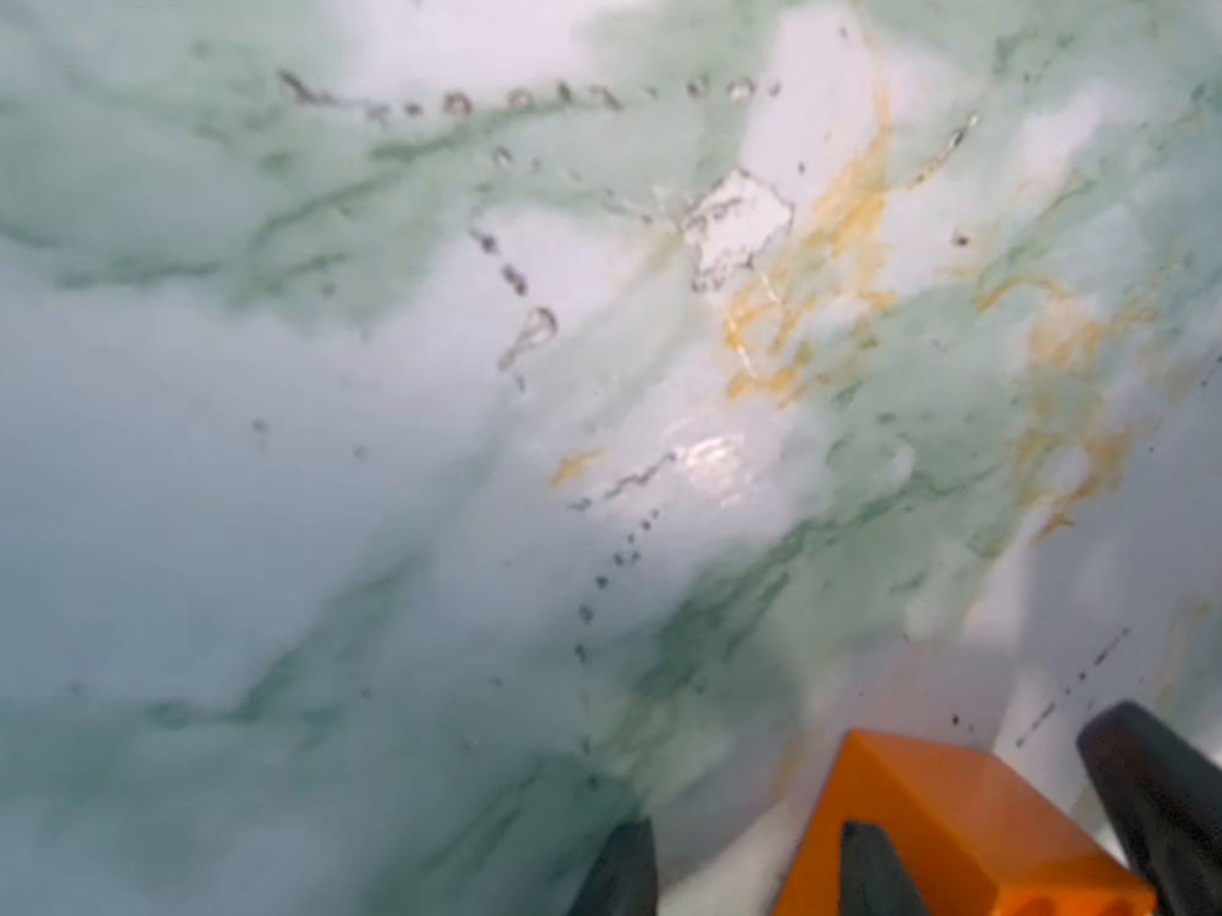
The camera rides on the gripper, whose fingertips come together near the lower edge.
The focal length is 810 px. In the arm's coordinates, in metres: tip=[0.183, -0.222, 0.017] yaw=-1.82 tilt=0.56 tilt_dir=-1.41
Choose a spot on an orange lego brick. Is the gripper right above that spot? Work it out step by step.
Orange lego brick: at (936, 846)
Where the gripper would land: (692, 821)
Error right in the picture ≈ 0.021 m
Error up in the picture ≈ 0.001 m
Picture right, in the arm's axes = (cos(yaw), sin(yaw)) = (cos(-1.82), sin(-1.82)) = (-0.247, -0.969)
Picture up, in the arm's axes = (-sin(yaw), cos(yaw)) = (0.969, -0.247)
Move = error right · picture right + error up · picture up = 0.021 · (-0.247, -0.969) + 0.001 · (0.969, -0.247) = (-0.004, -0.021) m
Goal = tip + move = (0.183, -0.222) + (-0.004, -0.021) = (0.179, -0.243) m
Length of the move = √((-0.004)² + (-0.021)²) = 0.021 m
Lined up (within 0.02 m)? 0.021 ≥ 0.02, so no
